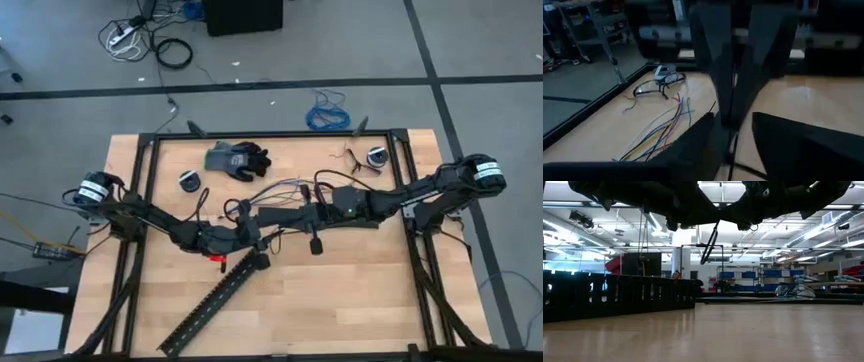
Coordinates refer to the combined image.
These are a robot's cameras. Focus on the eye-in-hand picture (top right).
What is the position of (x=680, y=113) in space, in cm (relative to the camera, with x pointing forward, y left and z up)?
(42.2, 4.8, -4.9)

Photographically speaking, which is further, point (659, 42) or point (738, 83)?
point (659, 42)

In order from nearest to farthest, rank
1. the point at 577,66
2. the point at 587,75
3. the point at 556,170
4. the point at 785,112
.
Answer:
the point at 556,170
the point at 785,112
the point at 587,75
the point at 577,66

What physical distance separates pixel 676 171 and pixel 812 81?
0.48 metres

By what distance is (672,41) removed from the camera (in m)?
0.18

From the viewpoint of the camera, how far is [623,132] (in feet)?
1.33

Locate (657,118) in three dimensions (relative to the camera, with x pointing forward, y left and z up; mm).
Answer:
(423, 95, -59)

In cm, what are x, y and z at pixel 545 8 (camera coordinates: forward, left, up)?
(305.2, 233.3, 122.2)

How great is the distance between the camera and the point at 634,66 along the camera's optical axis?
2984 mm

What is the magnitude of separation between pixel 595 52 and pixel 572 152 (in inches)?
145.20

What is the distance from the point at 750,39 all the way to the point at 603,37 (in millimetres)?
3575

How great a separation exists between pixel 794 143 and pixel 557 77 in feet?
12.27

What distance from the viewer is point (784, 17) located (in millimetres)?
122

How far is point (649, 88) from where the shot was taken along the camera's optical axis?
53.1 centimetres

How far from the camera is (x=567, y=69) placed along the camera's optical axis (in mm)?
3342

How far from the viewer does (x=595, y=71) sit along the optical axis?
3.07m

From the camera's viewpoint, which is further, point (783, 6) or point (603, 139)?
point (603, 139)

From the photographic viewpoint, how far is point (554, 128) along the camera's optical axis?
16.65 inches

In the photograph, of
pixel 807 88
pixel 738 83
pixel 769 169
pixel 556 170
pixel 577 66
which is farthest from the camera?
pixel 577 66

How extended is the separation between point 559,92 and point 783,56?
3.09 m

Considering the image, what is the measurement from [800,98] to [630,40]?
14.371 feet

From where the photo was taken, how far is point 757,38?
0.389 ft

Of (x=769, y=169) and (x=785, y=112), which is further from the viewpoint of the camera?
(x=785, y=112)
